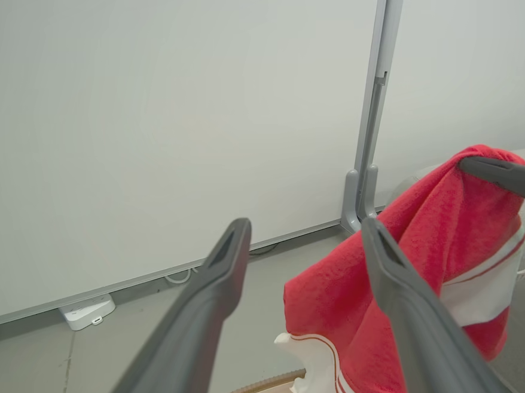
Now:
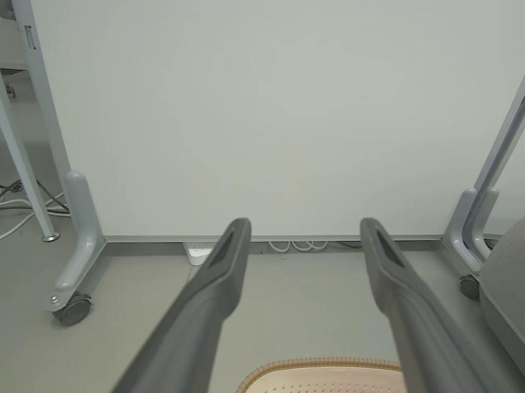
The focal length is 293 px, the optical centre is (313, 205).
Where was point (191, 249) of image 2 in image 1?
[68, 314]
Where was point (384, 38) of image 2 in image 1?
[220, 39]
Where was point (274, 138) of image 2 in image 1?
[126, 166]
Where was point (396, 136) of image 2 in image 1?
[265, 136]
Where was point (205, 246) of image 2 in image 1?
[85, 305]
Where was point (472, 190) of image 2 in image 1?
[354, 171]
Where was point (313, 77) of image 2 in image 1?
[152, 92]
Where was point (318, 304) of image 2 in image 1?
[230, 328]
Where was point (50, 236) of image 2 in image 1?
out of view
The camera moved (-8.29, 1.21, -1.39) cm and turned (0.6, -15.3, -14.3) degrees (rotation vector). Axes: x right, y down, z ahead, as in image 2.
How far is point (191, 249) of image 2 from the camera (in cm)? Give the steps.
Same point in image 1: (68, 314)
Lens distortion: too large to triangulate
Depth ≈ 74.6 cm
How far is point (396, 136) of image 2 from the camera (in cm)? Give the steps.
Same point in image 1: (265, 136)
Lens distortion: small
Without the rotation = (265, 136) rotated by (-0.6, 15.3, 14.3) degrees = (361, 139)
Shift in x = 361 - 396 = -35 px
Pixels from centre = 361 - 313 = 48 px
Depth = (focal length · move right - pixels from centre · move ahead) / shift = (293 · (-8.29) - 48 · (-1.39)) / (-35) = (-2428.97 - (-66.72)) / (-35) = -2362.25 / (-35) = 67.5 cm
